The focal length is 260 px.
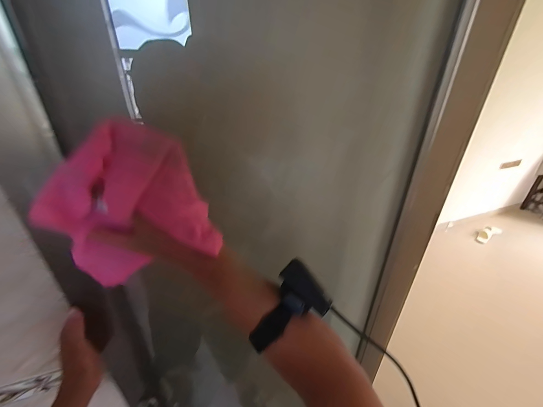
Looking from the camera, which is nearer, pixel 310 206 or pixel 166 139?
pixel 166 139

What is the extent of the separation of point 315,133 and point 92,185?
81.1 cm

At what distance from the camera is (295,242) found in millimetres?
1060

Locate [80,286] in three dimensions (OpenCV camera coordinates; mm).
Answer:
(-295, 128, 396)

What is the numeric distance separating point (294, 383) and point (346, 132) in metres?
0.846

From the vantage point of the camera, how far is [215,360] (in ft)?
4.521

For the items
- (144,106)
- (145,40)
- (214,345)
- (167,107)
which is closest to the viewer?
(145,40)

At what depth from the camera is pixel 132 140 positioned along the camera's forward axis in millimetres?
285

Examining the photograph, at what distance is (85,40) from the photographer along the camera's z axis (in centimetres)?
34.7

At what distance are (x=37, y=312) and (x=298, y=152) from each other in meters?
0.842

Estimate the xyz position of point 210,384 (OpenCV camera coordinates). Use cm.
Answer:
(-32.2, 94.7, 134.2)

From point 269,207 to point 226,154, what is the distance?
280 mm

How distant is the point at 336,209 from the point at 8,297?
0.941 m

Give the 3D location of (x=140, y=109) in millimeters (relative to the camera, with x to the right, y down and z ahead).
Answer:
(-269, -193, 525)

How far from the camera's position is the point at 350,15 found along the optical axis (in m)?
0.800

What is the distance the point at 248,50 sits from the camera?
2.414ft

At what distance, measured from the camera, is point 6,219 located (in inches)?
14.82

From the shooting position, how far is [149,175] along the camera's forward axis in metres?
0.295

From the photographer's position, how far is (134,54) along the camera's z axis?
45.3 cm

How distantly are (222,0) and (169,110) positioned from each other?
289mm

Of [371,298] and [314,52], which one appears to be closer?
[371,298]

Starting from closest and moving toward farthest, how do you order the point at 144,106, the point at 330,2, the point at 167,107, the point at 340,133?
the point at 144,106
the point at 167,107
the point at 330,2
the point at 340,133

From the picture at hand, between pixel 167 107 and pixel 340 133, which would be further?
pixel 340 133
